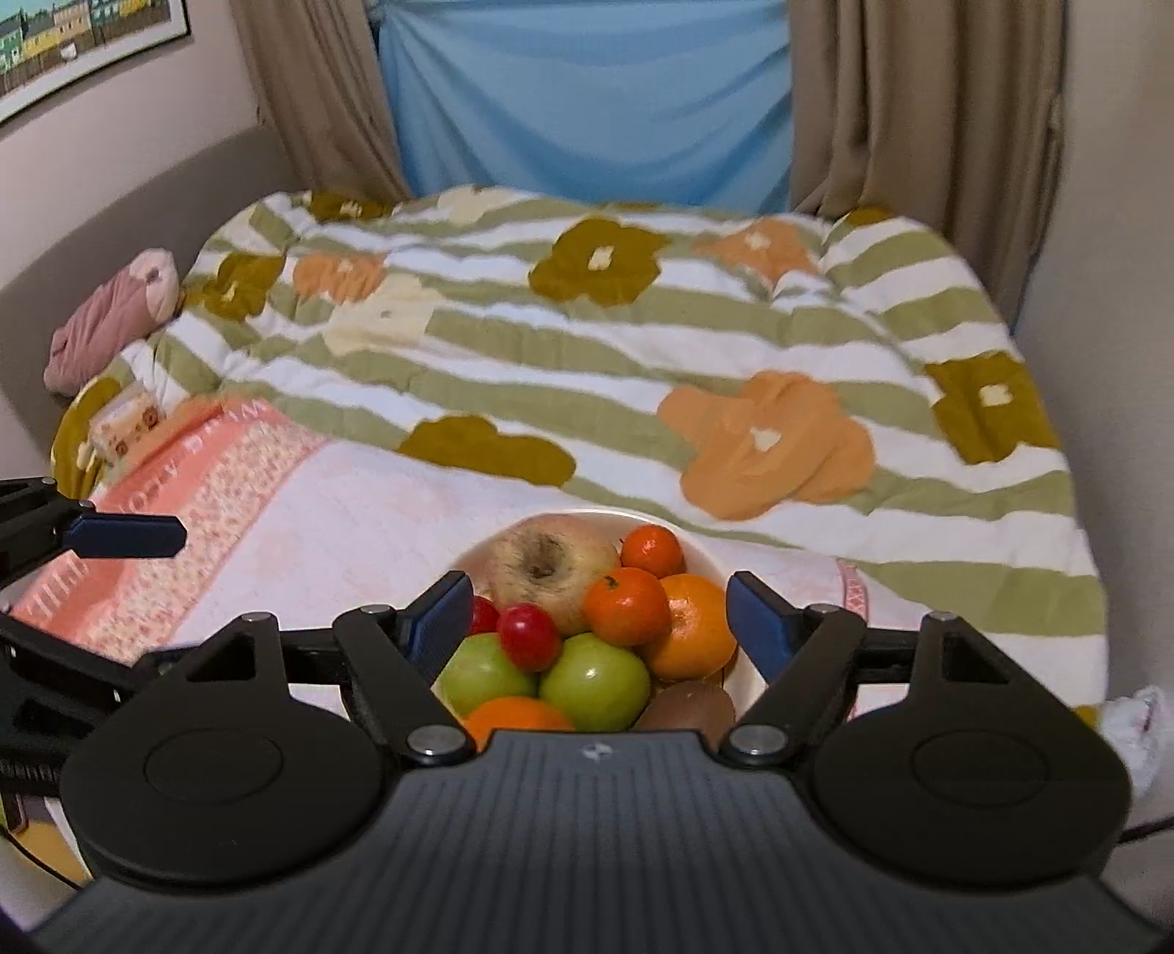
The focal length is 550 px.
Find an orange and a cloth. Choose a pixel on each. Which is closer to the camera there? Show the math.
Orange: at (650, 548), depth ≈ 29.9 cm
Cloth: at (312, 61), depth ≈ 110.5 cm
Compare the depths: 29.9 < 110.5
Closer to the camera: orange
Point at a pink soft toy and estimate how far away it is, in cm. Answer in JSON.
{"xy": [140, 299], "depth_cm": 82.7}
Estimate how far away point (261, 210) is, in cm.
114.6
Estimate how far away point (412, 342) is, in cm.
87.2
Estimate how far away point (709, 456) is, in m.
0.65
